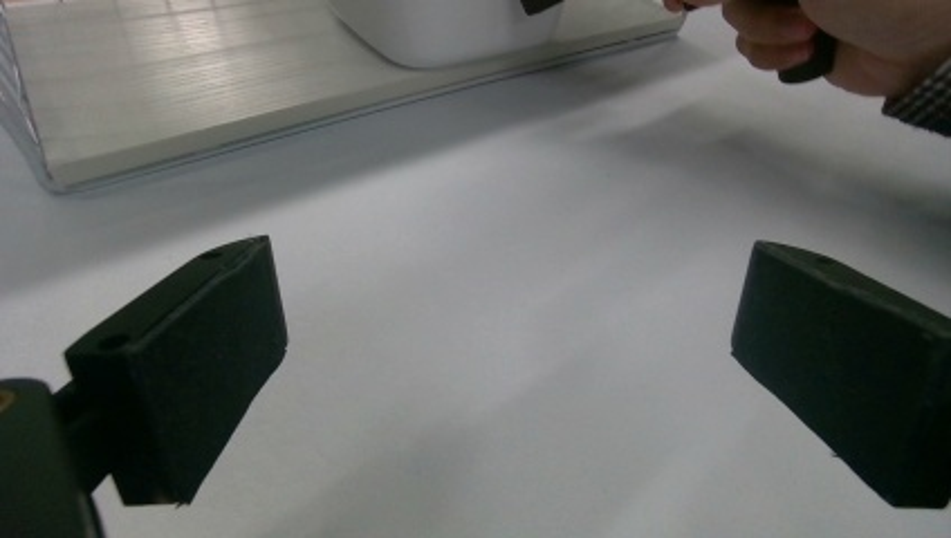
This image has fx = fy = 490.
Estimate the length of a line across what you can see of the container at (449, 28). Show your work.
Actual span: about 11.3 cm
Opposite edges: (355, 34), (550, 34)
Apparent span = 550 - 355 = 195 px
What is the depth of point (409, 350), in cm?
16.2
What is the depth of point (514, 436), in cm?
14.6
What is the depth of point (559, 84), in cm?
29.7
